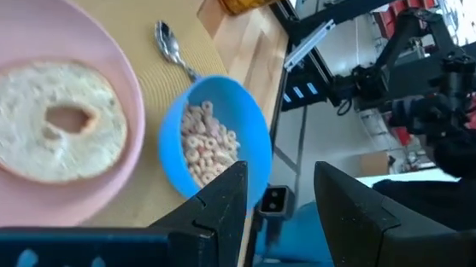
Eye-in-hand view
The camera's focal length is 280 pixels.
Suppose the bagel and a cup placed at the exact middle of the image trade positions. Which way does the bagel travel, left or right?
Right
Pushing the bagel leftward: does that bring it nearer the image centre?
No
